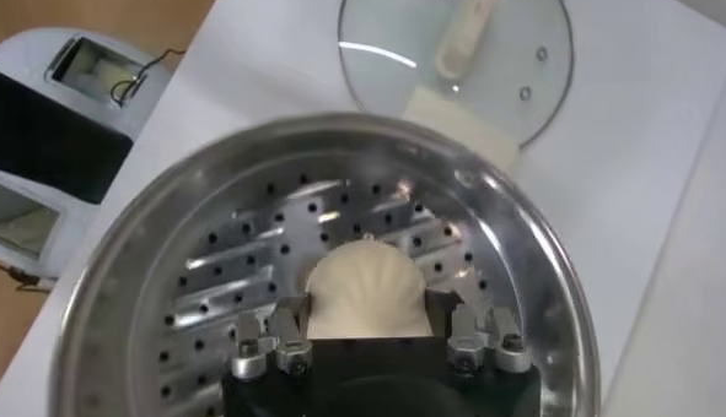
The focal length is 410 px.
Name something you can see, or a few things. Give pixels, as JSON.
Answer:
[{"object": "tray", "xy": [197, 288]}]

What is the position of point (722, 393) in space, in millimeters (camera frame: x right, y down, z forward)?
(424, 218, 474)

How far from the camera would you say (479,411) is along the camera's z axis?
0.132 meters

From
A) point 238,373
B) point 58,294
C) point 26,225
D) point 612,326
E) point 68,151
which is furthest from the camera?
point 26,225

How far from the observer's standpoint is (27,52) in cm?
96.4

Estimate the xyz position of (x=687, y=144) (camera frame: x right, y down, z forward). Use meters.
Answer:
(0.408, -0.081, 0.510)

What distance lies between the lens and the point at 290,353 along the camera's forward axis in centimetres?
14.7

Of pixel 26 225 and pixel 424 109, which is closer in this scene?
pixel 424 109

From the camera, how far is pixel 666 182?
50.1 cm

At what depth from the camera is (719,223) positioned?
502 mm

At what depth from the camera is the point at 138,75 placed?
1.013 metres

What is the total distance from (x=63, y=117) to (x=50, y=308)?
555mm

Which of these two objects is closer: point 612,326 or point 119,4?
point 612,326

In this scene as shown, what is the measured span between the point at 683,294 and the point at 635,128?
211 mm

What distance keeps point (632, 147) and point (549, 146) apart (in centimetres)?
10.9

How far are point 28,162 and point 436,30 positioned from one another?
2.614 ft

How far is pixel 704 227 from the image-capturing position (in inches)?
19.65

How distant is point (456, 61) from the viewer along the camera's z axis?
0.471 metres
